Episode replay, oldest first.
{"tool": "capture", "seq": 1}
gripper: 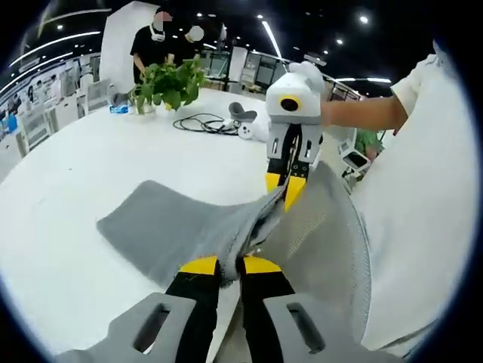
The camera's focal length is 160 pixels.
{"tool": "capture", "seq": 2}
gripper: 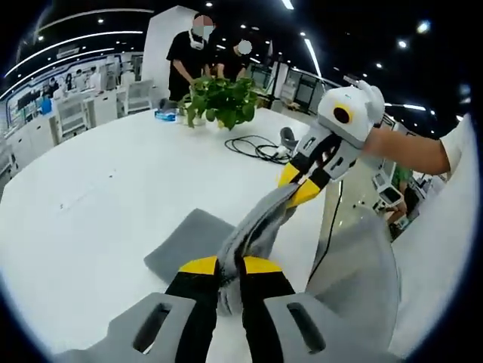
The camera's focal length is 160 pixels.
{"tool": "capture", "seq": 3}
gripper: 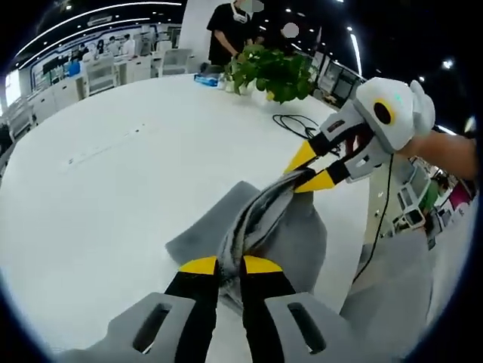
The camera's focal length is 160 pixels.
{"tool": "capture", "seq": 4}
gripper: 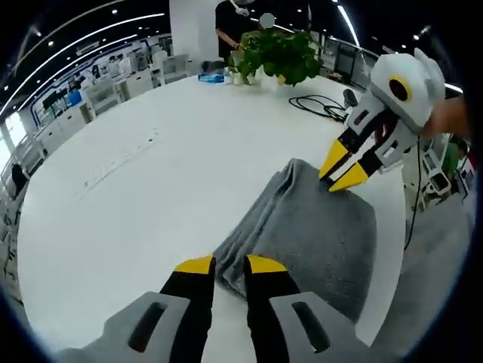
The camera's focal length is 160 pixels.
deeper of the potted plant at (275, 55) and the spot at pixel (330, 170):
The potted plant at (275, 55).
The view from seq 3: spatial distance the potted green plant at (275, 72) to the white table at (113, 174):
61.5 cm.
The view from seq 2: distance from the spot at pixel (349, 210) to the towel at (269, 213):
239.1 cm.
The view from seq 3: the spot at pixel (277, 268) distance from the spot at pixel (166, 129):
40.4 cm.
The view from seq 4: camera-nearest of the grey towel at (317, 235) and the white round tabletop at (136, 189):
The grey towel.
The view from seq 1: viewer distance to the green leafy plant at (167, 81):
55.3 cm.
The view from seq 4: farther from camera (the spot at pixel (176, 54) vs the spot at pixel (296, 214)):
The spot at pixel (176, 54).
